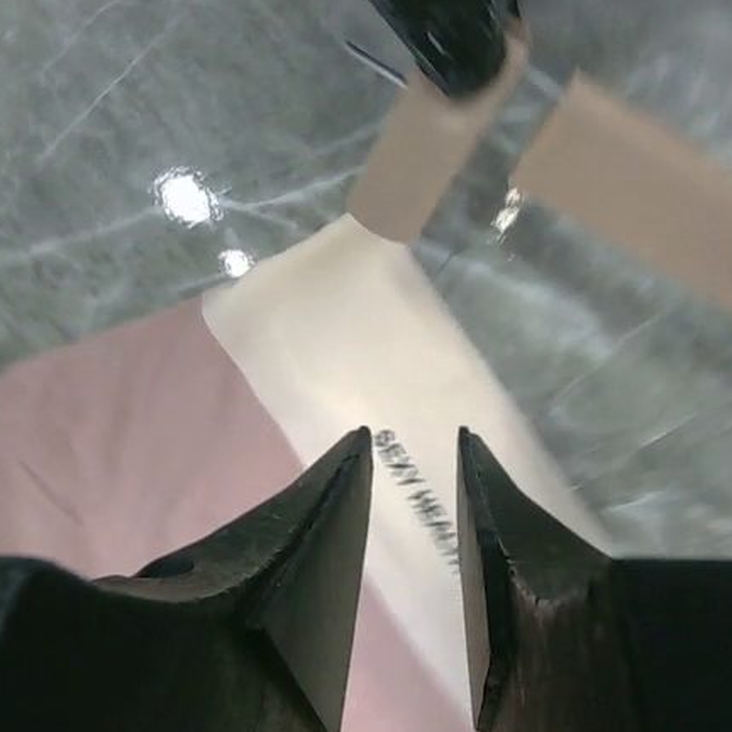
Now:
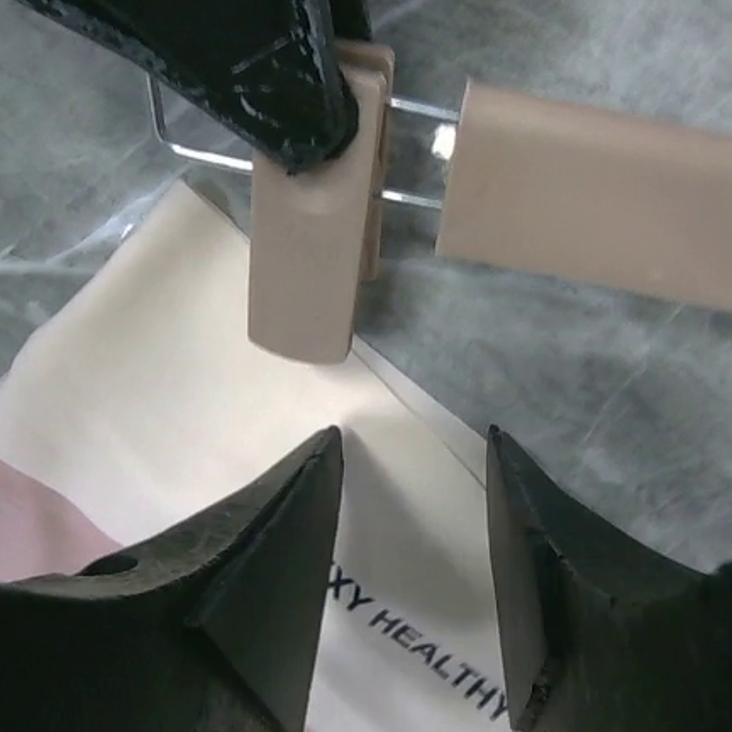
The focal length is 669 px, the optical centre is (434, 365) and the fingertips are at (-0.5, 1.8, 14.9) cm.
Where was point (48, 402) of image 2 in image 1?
[255, 305]
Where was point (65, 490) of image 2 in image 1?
[242, 364]
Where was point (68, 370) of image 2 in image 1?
[273, 289]
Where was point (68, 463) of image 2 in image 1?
[250, 347]
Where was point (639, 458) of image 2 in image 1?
[585, 418]
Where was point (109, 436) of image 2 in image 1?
[282, 337]
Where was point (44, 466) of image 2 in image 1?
[236, 345]
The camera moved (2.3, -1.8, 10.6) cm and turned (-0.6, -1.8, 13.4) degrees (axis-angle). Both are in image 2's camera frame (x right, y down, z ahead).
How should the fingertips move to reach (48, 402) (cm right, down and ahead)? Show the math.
In image 1: (255, 305)
Lens distortion: small
With the camera's turn undone = (255, 305) rotated by (0.6, 1.8, -13.4) degrees = (267, 339)
Shift in x = 267 - 48 = 219 px
Pixels from centre = 267 - 434 = -167 px
Depth = (focal length * move right - pixels from centre * move ahead) / shift = (669 * 2.3 - (-167) * 10.6) / 219 = (1538.7 - (-1770.2)) / 219 = 3308.9 / 219 = 15.1 cm
Right of the camera = (x - centre x) * depth / focal length = (48 - 434) * 15.1 / 669 = -8.7 cm
Down from the camera = (y - centre y) * depth / focal length = (402 - 365) * 15.1 / 669 = 0.8 cm
Offset = (right, down, depth) - fingertips = (-8.7, 0.8, 15.1) - (-0.5, 1.8, 14.9) = (-8.2, -1.0, 0.2) cm
Is that point where the fingertips would close? no
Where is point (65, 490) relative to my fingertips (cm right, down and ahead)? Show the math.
In image 1: (242, 364)
Lens distortion: small
With the camera's turn undone = (242, 364) rotated by (0.6, 1.8, -13.4) degrees = (269, 399)
Shift in x = 269 - 65 = 204 px
Pixels from centre = 269 - 434 = -165 px
Depth = (focal length * move right - pixels from centre * move ahead) / shift = (669 * 2.3 - (-165) * 10.6) / 204 = (1538.7 - (-1749)) / 204 = 3287.7 / 204 = 16.1 cm
Right of the camera = (x - centre x) * depth / focal length = (65 - 434) * 16.1 / 669 = -8.9 cm
Down from the camera = (y - centre y) * depth / focal length = (490 - 365) * 16.1 / 669 = 3.0 cm
Offset = (right, down, depth) - fingertips = (-8.9, 3.0, 16.1) - (-0.5, 1.8, 14.9) = (-8.4, 1.2, 1.2) cm
Is that point where the fingertips would close? no
